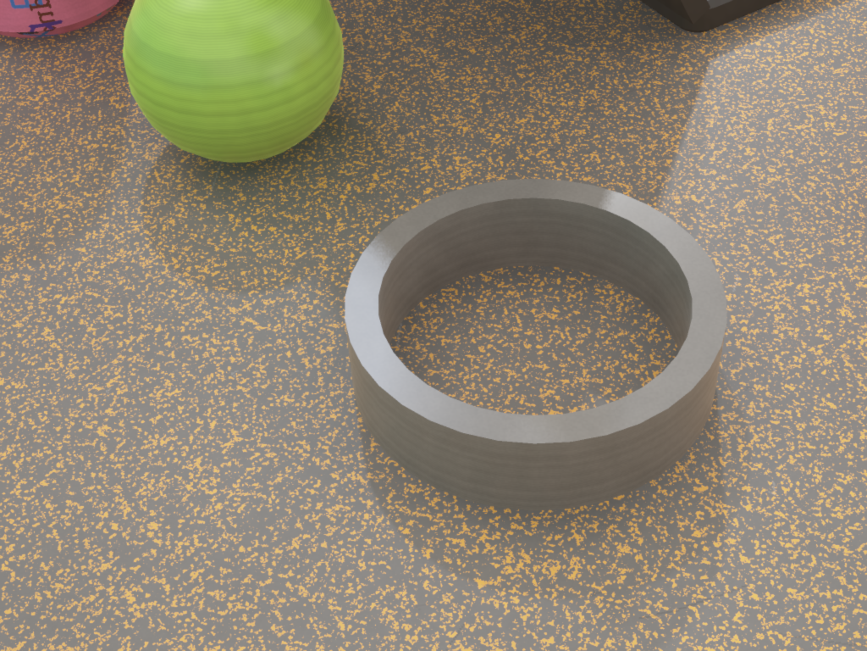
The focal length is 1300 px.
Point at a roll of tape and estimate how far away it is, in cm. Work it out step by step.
Pixel: (527, 444)
Opposite edges: (348, 344), (722, 344)
Span in pixels = 722 - 348 = 374 px
Real span ~ 8.7 cm
Depth = focal length * real span / span in pixels = 1300 * 8.7 / 374 = 30.2 cm
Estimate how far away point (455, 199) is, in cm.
34.3
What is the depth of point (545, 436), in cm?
28.4
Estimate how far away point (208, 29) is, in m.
0.354
